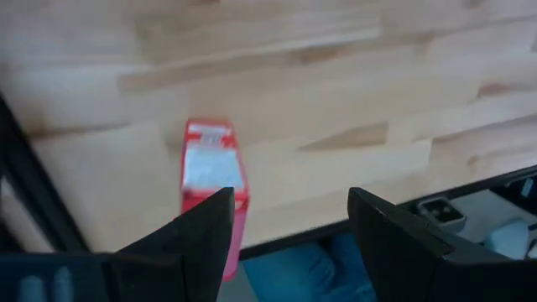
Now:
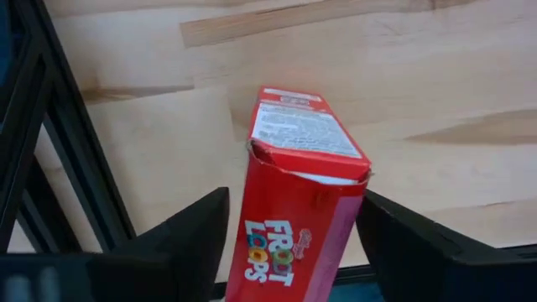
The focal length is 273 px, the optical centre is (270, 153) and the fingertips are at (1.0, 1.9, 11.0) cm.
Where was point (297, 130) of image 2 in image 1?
[211, 172]
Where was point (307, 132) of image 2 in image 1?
[217, 172]
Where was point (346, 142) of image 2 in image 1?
[239, 177]
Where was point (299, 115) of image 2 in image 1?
[213, 157]
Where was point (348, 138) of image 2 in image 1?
[241, 174]
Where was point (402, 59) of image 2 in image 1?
[289, 95]
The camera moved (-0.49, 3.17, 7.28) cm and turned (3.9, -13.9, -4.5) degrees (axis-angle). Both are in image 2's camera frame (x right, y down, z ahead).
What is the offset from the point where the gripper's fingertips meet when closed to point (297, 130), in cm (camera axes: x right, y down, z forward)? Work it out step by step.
Same point in image 1: (211, 172)
Lens distortion: small
Without the rotation = (211, 172) rotated by (-3.9, 13.9, 4.5) degrees = (276, 188)
Parallax in y = 188 − 130 = 58 px
Pixels from centre = 188 − 153 = 35 px
Depth = (focal length × move down − pixels from centre × move ahead) / parallax = (273 × 3.17 − 35 × 7.28) / 58 = (865.41 − 254.8) / 58 = 610.61 / 58 = 10.5 cm
Right of the camera = (x − centre x) × depth / focal length = (297 − 270) × 10.5 / 273 = 1.0 cm
Down from the camera = (y − centre y) × depth / focal length = (130 − 153) × 10.5 / 273 = -0.9 cm
From the fingertips = (right, down, depth) − fingertips = (1.0, -0.9, 10.5) − (1.0, 1.9, 11.0) = (0.0, -2.8, -0.5) cm
Between the fingers? no
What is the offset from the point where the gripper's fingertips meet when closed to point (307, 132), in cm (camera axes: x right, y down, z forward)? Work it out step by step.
Same point in image 1: (217, 172)
Lens distortion: small
Without the rotation = (217, 172) rotated by (-3.9, 13.9, 4.5) degrees = (282, 189)
Parallax in y = 189 − 132 = 57 px
Pixels from centre = 189 − 153 = 36 px
Depth = (focal length × move down − pixels from centre × move ahead) / parallax = (273 × 3.17 − 36 × 7.28) / 57 = (865.41 − 262.08) / 57 = 603.33 / 57 = 10.6 cm
Right of the camera = (x − centre x) × depth / focal length = (307 − 270) × 10.6 / 273 = 1.4 cm
Down from the camera = (y − centre y) × depth / focal length = (132 − 153) × 10.6 / 273 = -0.8 cm
From the fingertips = (right, down, depth) − fingertips = (1.4, -0.8, 10.6) − (1.0, 1.9, 11.0) = (0.4, -2.7, -0.4) cm
Between the fingers? no
